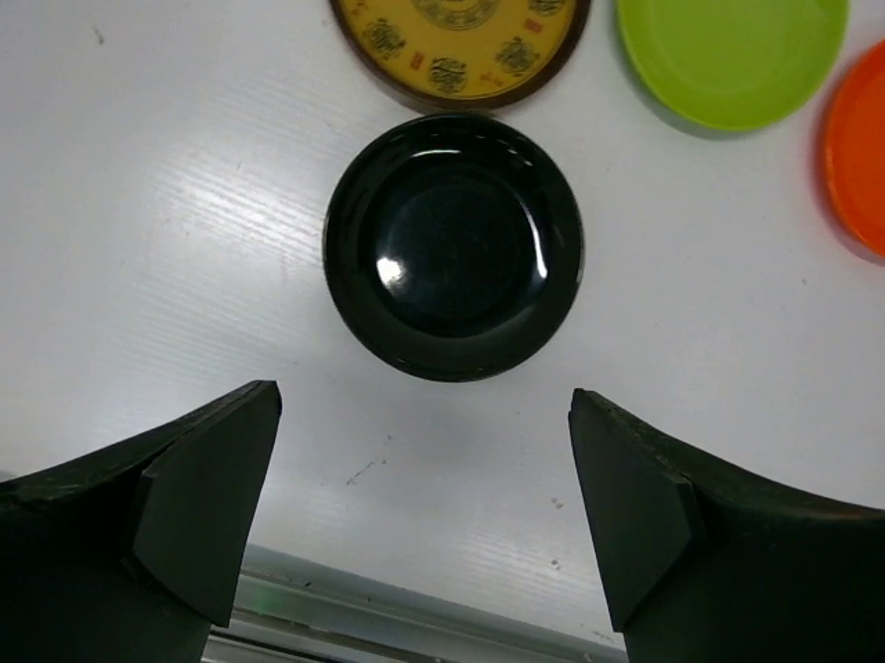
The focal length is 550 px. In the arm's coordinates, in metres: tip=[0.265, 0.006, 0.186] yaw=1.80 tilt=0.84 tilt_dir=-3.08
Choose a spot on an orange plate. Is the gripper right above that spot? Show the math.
Orange plate: pixel (855, 123)
Spot straight below the gripper: (382, 350)
Error right in the image ≈ 0.306 m
Error up in the image ≈ 0.146 m
Image right, in the arm's axes = (cos(yaw), sin(yaw)) = (cos(1.80), sin(1.80)) = (-0.227, 0.974)
Image up, in the arm's axes = (-sin(yaw), cos(yaw)) = (-0.974, -0.227)
Move = error right × image right + error up × image up = 0.306 × (-0.227, 0.974) + 0.146 × (-0.974, -0.227) = (-0.212, 0.265) m
Target = tip + move = (0.265, 0.006) + (-0.212, 0.265) = (0.053, 0.271) m
Length of the move = √((-0.212)² + 0.265²) = 0.339 m
Lined up (within 0.02 m)? 0.339 ≥ 0.02, so no
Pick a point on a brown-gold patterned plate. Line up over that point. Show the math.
Brown-gold patterned plate: pixel (457, 54)
Spot straight below the gripper: (382, 350)
Error right in the image ≈ 0.042 m
Error up in the image ≈ 0.168 m
Image right, in the arm's axes = (cos(yaw), sin(yaw)) = (cos(1.80), sin(1.80)) = (-0.227, 0.974)
Image up, in the arm's axes = (-sin(yaw), cos(yaw)) = (-0.974, -0.227)
Move = error right × image right + error up × image up = 0.042 × (-0.227, 0.974) + 0.168 × (-0.974, -0.227) = (-0.173, 0.003) m
Target = tip + move = (0.265, 0.006) + (-0.173, 0.003) = (0.092, 0.009) m
Length of the move = √((-0.173)² + 0.003²) = 0.173 m
Already lined up (within 0.02 m)? 0.173 ≥ 0.02, so no
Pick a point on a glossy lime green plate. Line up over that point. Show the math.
Glossy lime green plate: pixel (733, 65)
Spot straight below the gripper: (382, 350)
Error right in the image ≈ 0.217 m
Error up in the image ≈ 0.176 m
Image right, in the arm's axes = (cos(yaw), sin(yaw)) = (cos(1.80), sin(1.80)) = (-0.227, 0.974)
Image up, in the arm's axes = (-sin(yaw), cos(yaw)) = (-0.974, -0.227)
Move = error right × image right + error up × image up = 0.217 × (-0.227, 0.974) + 0.176 × (-0.974, -0.227) = (-0.221, 0.171) m
Target = tip + move = (0.265, 0.006) + (-0.221, 0.171) = (0.044, 0.177) m
Length of the move = √((-0.221)² + 0.171²) = 0.279 m
Already lined up (within 0.02 m)? 0.279 ≥ 0.02, so no
